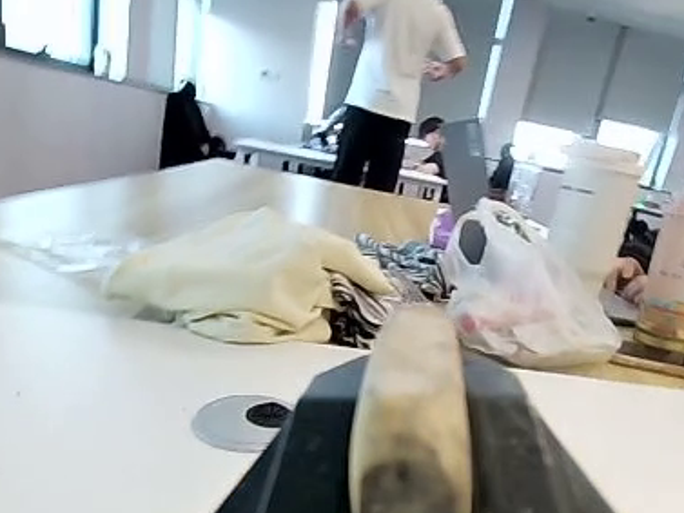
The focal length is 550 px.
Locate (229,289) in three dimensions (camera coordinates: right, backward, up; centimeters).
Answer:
(-8.4, -42.6, -2.6)

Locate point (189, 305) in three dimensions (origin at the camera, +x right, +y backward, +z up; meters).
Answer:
(-0.114, -0.426, -0.038)

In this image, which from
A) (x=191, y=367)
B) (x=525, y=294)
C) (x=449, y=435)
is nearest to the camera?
(x=449, y=435)

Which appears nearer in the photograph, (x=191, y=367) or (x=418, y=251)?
(x=191, y=367)

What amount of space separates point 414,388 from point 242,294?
37.3 centimetres

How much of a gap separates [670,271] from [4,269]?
0.661 meters

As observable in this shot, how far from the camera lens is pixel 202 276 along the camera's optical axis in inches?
16.86

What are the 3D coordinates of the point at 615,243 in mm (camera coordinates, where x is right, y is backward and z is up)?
(326, -630, 16)

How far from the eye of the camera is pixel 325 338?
1.365 feet

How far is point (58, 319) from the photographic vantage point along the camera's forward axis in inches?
14.74

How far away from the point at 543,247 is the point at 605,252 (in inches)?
5.66

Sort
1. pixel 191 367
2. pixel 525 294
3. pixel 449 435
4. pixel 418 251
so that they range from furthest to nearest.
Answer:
pixel 418 251
pixel 525 294
pixel 191 367
pixel 449 435

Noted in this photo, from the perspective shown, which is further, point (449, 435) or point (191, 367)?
point (191, 367)

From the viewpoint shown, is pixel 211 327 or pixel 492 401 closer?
pixel 492 401

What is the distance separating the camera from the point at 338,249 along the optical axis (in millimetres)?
479

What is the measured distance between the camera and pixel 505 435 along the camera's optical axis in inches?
2.34

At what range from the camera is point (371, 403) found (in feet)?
0.207

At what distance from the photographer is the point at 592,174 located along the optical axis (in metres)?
0.613

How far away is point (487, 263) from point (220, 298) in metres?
0.266

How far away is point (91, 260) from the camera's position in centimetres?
50.4

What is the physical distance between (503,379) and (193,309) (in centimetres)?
37.8

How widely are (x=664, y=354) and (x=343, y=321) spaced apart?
0.382 m

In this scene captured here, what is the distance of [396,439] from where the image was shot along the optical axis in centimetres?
5.7
